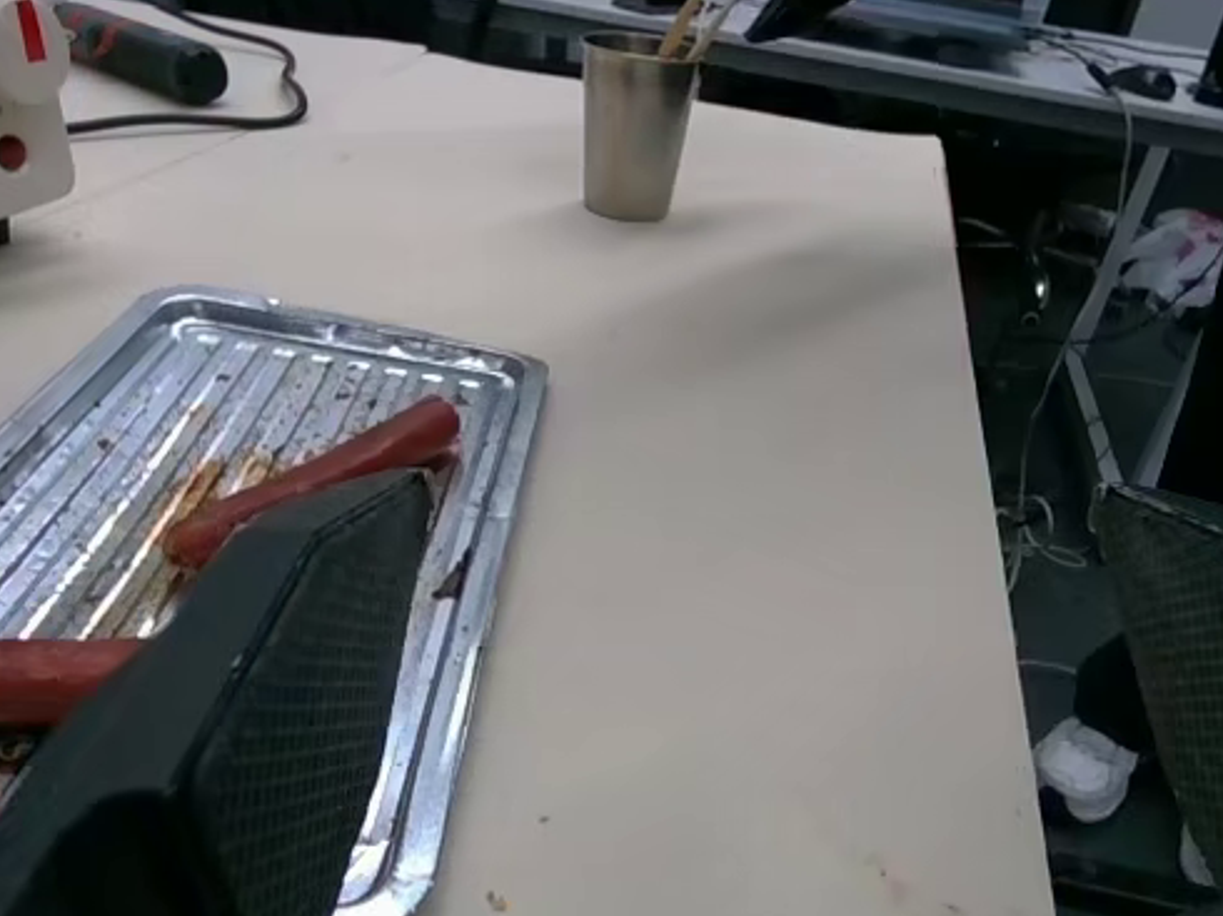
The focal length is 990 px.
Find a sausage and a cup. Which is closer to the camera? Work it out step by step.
Sausage: at (423, 433), depth: about 27.6 cm
Cup: at (637, 96), depth: about 48.0 cm
Comparison: 27.6 < 48.0
Closer: sausage
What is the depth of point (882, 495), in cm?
31.9
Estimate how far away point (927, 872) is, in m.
0.20
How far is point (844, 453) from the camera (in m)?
0.34
